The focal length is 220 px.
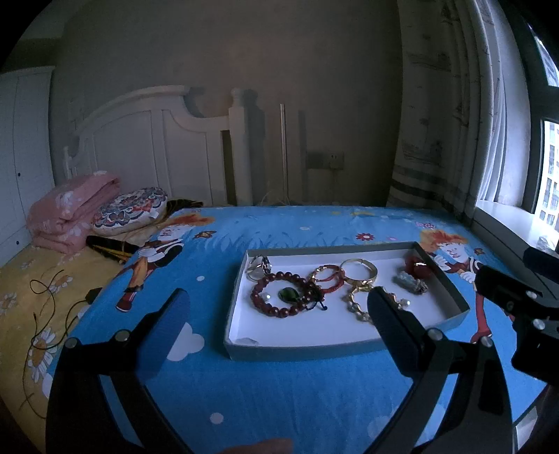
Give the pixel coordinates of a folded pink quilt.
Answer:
(66, 213)

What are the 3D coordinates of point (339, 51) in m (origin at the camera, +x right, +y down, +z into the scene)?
(0.281, -0.821, 0.711)

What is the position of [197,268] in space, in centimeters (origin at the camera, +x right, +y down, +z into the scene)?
(-13.7, 6.5, 34.2)

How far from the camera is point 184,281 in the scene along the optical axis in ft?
1.020

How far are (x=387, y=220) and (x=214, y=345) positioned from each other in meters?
0.458

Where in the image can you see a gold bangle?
[360, 270]

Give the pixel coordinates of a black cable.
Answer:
[53, 308]

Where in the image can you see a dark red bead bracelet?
(259, 300)

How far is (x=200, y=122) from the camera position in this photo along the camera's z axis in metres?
0.880

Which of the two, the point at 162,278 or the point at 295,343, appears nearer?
the point at 295,343

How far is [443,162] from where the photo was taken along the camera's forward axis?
57.0 cm

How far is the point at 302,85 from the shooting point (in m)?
0.812

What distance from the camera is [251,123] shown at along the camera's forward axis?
0.904 metres

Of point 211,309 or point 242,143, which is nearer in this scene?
point 211,309

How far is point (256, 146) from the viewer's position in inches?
37.32

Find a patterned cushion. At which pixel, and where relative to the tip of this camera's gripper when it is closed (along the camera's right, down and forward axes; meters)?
(129,209), offset (-0.569, -0.114, 0.546)

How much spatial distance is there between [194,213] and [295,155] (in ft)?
1.944

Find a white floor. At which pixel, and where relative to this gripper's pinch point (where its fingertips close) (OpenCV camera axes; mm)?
(314, 329), offset (41, 80, 96)

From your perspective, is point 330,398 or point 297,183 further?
point 297,183

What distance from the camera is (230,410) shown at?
14.1 cm

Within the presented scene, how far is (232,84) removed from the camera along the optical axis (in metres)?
0.827

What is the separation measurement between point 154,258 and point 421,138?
86.2 centimetres

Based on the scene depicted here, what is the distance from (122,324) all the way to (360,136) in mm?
1057
